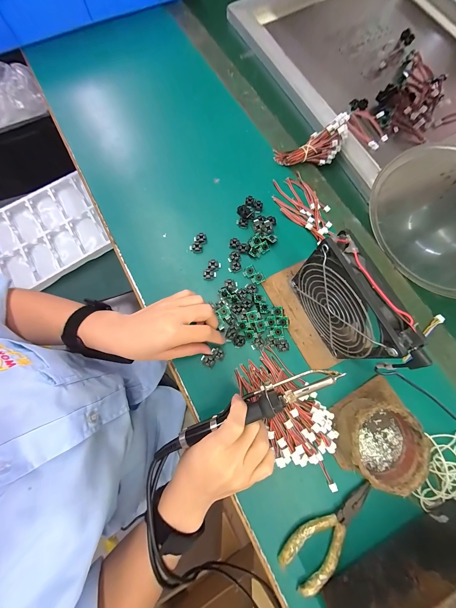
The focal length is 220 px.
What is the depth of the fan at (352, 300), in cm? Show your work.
Opposite edges: (324, 238), (413, 368)
True size across the view ≈ 17.5 cm
Size in the image = √((413 − 324)² + (368 − 238)²) = 158 px
Depth = focal length × true size ÷ size in the image = 220 × 17.5 ÷ 158 = 24.4 cm
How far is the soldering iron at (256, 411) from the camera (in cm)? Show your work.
Opposite edges: (158, 460), (318, 371)
True size across the view ≈ 19.3 cm
Size in the image = √((318 − 158)² + (460 − 371)²) = 183 px
Depth = focal length × true size ÷ size in the image = 220 × 19.3 ÷ 183 = 23.2 cm
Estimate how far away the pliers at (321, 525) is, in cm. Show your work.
Opposite edges: (367, 481), (304, 596)
True size across the view ≈ 14.3 cm
Size in the image = √((367 − 304)² + (596 − 481)²) = 131 px
Depth = focal length × true size ÷ size in the image = 220 × 14.3 ÷ 131 = 24.0 cm
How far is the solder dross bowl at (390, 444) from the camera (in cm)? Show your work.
Opposite edges: (391, 405), (392, 494)
True size across the view ≈ 10.1 cm
Size in the image = √((392 − 391)² + (494 − 405)²) = 89 px
Depth = focal length × true size ÷ size in the image = 220 × 10.1 ÷ 89 = 25.0 cm
